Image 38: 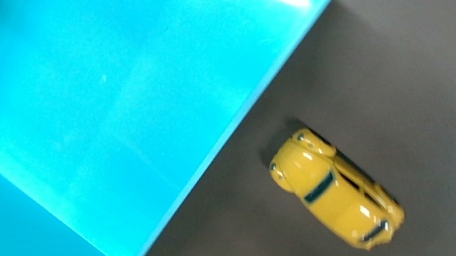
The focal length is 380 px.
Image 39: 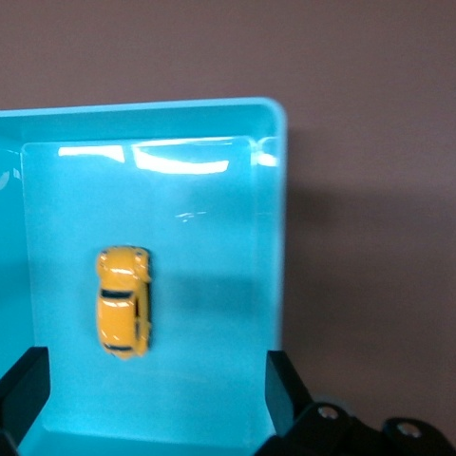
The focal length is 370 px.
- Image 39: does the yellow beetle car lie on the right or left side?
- left
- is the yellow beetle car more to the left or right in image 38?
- right
